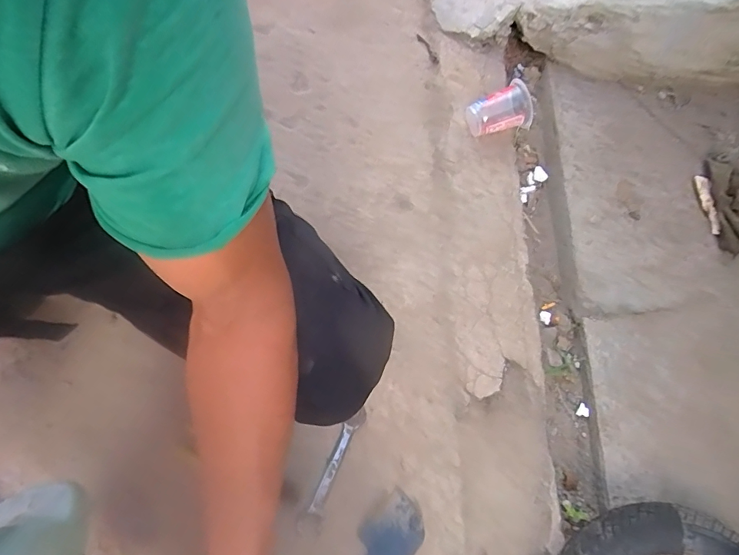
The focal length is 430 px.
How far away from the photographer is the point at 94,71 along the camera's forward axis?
0.470 feet

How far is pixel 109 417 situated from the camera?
670mm

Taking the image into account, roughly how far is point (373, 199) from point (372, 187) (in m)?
0.023

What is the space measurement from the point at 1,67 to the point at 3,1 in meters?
0.021

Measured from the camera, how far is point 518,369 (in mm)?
712

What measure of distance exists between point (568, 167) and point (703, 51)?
12.67 inches

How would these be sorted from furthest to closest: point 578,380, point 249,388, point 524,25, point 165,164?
point 524,25, point 578,380, point 249,388, point 165,164

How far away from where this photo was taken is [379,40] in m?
0.896

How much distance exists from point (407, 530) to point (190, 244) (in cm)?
59.0

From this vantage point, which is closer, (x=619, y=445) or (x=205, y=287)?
(x=205, y=287)

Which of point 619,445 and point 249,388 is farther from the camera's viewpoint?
point 619,445

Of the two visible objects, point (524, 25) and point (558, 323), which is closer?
point (558, 323)

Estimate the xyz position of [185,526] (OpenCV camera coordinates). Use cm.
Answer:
(-26.6, 35.9, 62.1)

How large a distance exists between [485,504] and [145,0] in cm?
73.1

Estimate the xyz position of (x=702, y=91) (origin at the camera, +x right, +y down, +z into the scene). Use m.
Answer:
(0.664, -0.370, 0.856)

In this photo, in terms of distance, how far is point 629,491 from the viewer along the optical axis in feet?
2.208

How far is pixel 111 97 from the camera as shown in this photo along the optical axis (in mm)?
152

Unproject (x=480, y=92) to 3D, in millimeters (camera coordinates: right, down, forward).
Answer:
(219, -364, 846)

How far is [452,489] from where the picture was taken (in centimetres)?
65.9

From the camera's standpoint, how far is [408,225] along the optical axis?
2.526 feet

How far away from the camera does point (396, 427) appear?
672mm

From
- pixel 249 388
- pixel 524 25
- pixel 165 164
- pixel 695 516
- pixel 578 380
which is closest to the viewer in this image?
pixel 165 164

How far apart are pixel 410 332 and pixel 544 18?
64.8 centimetres
